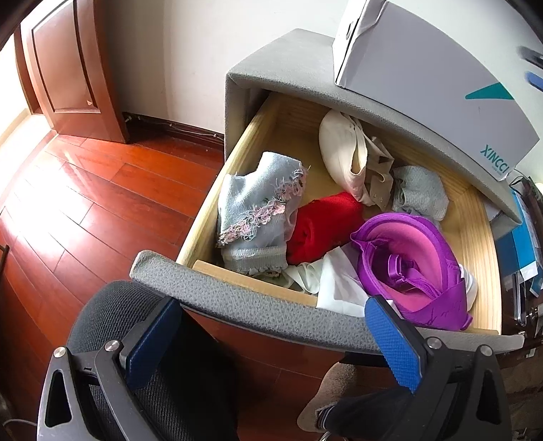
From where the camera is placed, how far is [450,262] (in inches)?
5.49

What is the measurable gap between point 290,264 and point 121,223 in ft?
2.34

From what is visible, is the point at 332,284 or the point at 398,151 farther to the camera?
the point at 398,151

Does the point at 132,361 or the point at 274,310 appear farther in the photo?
the point at 274,310

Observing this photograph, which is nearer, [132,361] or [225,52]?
[132,361]

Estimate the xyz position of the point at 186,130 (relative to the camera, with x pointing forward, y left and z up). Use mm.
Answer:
(835, 364, 391)

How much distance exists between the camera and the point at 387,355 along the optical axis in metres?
0.07

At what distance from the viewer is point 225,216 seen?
0.527 ft

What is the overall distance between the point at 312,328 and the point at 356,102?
0.20 metres

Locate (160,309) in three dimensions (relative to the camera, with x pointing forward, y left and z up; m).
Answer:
(0.083, 0.050, -0.039)

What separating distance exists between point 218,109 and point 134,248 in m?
0.58

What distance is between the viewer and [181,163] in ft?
2.64

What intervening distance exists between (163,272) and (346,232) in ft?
0.57

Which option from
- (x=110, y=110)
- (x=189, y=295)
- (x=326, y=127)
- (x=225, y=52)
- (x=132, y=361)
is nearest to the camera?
(x=132, y=361)

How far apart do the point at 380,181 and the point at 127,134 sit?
1.05m

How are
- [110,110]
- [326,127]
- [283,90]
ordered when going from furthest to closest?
[110,110]
[326,127]
[283,90]

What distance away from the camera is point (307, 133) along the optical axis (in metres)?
0.33

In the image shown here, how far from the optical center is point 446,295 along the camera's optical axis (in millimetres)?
122

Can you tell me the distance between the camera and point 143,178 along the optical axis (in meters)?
0.74

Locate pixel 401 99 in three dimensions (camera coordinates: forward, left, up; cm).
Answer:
(17.4, -13.4, 12.9)

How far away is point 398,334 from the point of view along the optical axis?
67 mm

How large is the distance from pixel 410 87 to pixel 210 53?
2.115 ft

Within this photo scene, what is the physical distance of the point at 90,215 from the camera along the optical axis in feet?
2.08
